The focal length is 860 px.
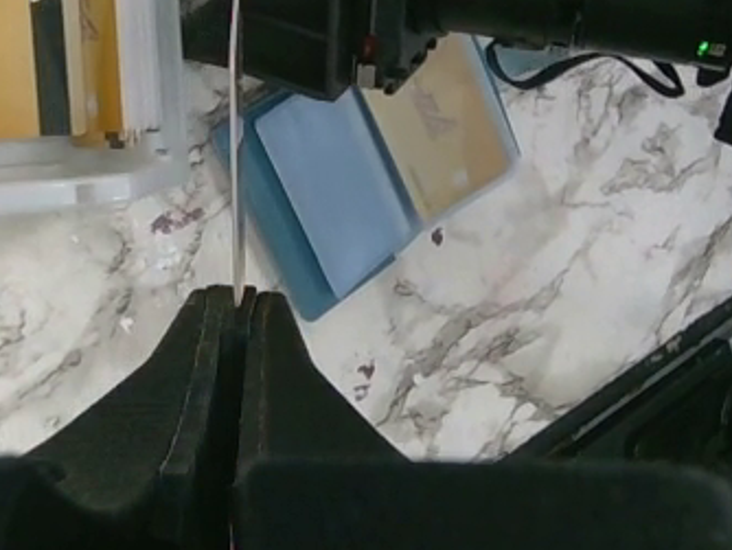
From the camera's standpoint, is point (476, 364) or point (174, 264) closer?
point (174, 264)

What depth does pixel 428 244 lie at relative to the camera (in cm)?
45.9

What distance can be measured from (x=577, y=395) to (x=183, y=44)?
325mm

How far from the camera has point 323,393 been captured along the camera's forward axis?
0.10 m

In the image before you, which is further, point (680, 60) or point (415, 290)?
point (415, 290)

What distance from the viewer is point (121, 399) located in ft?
0.31

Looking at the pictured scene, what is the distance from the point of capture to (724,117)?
26.8 cm

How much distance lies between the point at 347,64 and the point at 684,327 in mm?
360

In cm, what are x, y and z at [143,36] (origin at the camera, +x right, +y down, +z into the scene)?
(-8.3, -8.9, 30.9)

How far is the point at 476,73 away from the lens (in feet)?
1.40

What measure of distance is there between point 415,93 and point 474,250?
0.340ft

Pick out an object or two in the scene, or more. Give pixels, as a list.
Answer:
- card [235,104]

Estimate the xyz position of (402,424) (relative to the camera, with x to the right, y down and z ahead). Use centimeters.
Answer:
(1.8, 7.8, 46.9)

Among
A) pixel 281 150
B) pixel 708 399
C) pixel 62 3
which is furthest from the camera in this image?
pixel 708 399

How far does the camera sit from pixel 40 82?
0.32 meters

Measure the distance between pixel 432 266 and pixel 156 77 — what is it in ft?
0.65

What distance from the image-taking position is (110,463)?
0.248 ft

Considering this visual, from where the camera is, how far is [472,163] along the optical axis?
0.44 m
